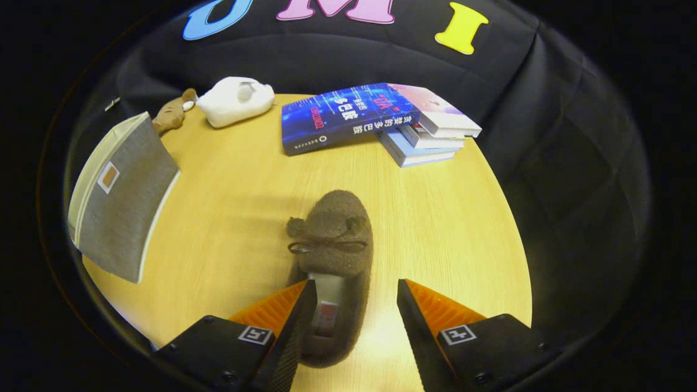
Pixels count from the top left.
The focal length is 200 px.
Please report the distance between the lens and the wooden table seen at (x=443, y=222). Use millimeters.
Close to 308 mm.

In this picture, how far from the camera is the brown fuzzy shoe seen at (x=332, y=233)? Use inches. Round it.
That's 8 in.

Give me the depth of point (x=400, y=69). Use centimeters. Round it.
I'd estimate 54 cm.

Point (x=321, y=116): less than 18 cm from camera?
no

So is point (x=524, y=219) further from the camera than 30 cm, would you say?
yes

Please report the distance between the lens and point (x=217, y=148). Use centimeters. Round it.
Approximately 37 cm.

